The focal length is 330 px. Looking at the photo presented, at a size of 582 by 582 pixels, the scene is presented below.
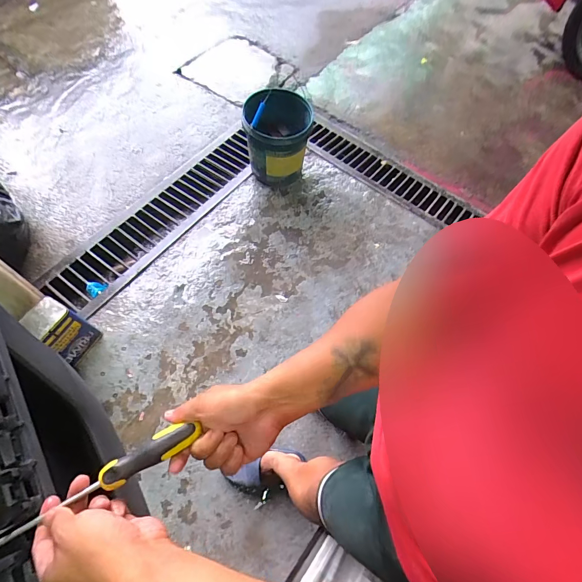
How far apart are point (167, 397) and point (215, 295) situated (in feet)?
1.44

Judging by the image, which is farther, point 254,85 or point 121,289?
point 254,85

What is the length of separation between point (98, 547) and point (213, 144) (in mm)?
1961

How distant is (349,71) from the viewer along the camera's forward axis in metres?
2.31

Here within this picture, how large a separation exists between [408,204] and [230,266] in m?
0.99

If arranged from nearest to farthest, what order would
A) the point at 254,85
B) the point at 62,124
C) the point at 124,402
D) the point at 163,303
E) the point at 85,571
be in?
the point at 85,571, the point at 124,402, the point at 163,303, the point at 62,124, the point at 254,85

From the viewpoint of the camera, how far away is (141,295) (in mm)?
1400

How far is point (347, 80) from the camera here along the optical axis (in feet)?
7.49

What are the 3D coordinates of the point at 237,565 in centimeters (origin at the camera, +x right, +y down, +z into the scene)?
(-16.3, 84.2, 102.6)

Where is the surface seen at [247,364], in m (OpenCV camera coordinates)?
(-0.168, 0.283, 1.286)

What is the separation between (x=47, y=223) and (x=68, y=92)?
1.19 meters

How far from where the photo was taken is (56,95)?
2.16 metres

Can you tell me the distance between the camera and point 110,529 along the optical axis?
0.30 metres

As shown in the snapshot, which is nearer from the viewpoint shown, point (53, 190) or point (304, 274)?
point (304, 274)

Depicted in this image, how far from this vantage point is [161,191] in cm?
170.5

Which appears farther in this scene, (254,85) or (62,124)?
(254,85)

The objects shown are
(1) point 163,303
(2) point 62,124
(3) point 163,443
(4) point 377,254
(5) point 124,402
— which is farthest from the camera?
(2) point 62,124

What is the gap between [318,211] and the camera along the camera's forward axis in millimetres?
1680

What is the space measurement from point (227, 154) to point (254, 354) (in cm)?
119.7

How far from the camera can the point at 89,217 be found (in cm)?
162.6

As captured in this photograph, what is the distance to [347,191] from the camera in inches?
68.57

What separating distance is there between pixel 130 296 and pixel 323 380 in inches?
49.00

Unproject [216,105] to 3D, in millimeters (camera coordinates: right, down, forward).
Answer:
(-467, -1170, 2107)
